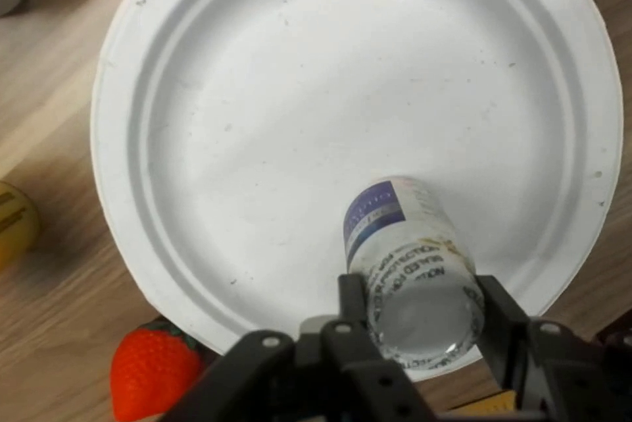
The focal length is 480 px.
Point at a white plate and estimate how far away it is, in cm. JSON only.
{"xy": [303, 119], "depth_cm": 20.9}
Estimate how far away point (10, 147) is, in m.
0.222
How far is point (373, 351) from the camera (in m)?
0.114
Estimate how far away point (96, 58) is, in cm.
20.5
